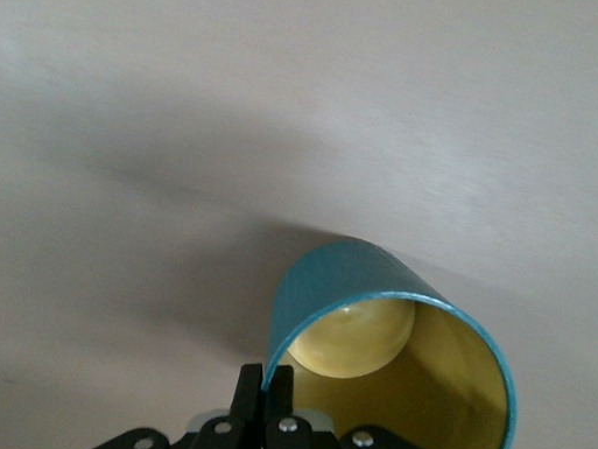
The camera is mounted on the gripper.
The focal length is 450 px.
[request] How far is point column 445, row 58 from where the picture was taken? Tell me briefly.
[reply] Estimated at 22.0 cm.
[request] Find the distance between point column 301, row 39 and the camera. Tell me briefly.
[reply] Somewhere near 22.1 cm.
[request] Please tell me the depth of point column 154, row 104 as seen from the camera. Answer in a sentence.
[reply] It's 22.7 cm away.
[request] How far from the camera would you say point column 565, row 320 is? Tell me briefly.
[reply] Somewhere near 23.7 cm.
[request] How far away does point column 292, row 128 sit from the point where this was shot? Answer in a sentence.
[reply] The camera is 22.7 cm from point column 292, row 128.
